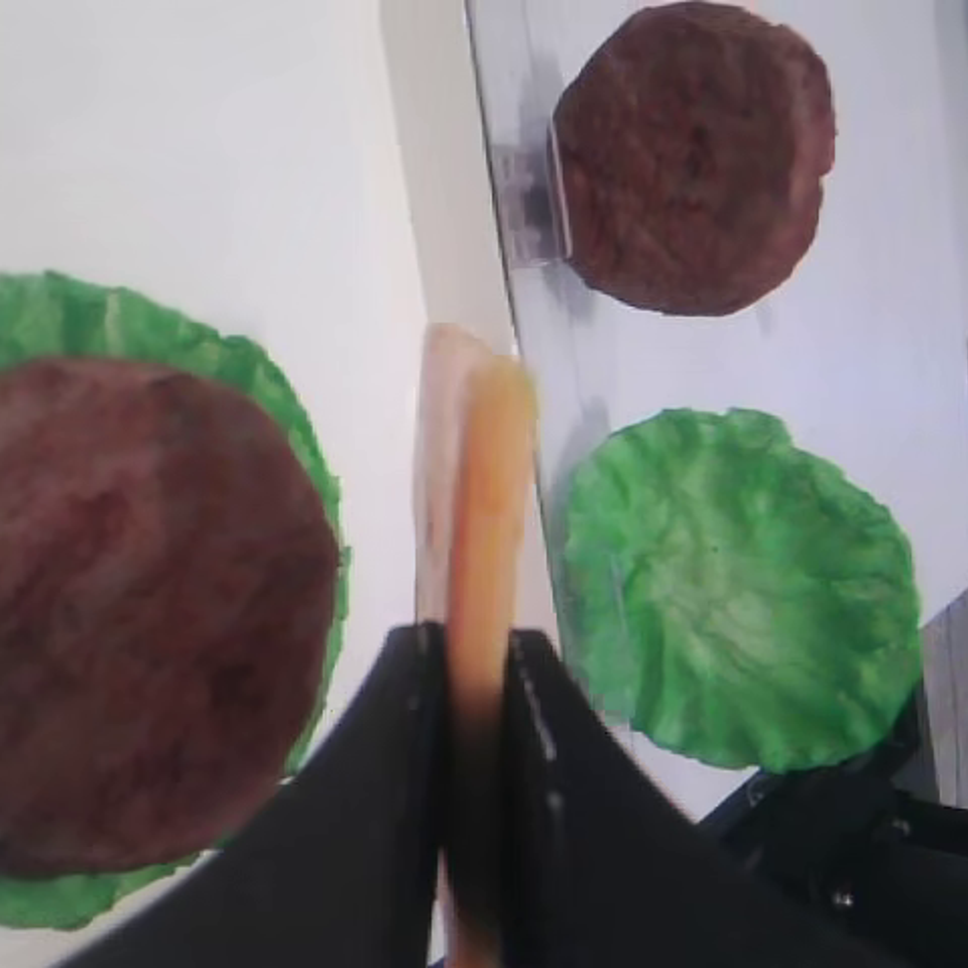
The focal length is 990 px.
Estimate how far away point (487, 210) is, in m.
0.275
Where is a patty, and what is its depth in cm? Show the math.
Location: (79, 608)
Edge pixels: (29, 877), (148, 364)
Size in the image = √((148 - 29)² + (877 - 364)²) = 527 px
Physical size ≈ 8.8 cm
Distance from the camera = focal length · physical size / size in the image = 990 · 8.8 / 527 = 16.5 cm
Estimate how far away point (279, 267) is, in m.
0.251
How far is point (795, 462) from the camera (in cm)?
28.9
